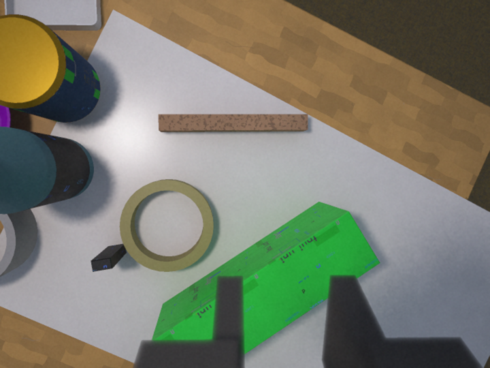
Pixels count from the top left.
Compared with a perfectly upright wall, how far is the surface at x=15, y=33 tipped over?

About 90 degrees

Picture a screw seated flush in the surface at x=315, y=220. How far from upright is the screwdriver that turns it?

About 90 degrees

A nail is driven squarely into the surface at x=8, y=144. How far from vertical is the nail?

About 60 degrees

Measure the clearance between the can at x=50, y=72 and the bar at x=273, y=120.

About 7 centimeters

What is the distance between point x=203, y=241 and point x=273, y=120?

About 15 centimeters

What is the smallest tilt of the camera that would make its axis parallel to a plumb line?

About 7 degrees

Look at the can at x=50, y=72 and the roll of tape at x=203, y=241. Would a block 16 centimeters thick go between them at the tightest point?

No

